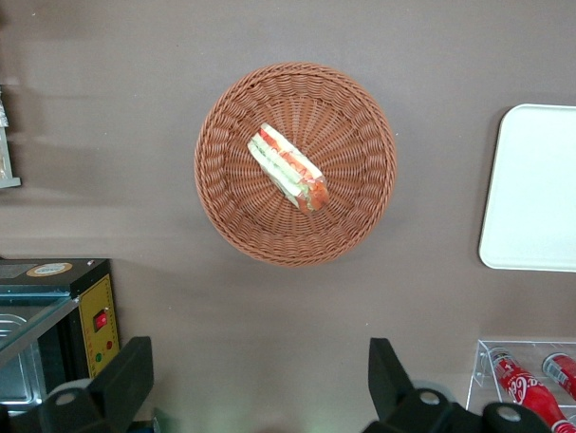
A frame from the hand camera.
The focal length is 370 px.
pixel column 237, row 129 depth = 564 mm.
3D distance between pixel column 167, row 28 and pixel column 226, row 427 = 699 mm.
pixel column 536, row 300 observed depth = 629 mm.
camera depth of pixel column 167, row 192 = 598 mm.
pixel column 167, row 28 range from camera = 548 mm.
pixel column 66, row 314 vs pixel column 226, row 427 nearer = Pixel column 66, row 314.
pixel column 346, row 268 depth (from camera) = 623 mm.
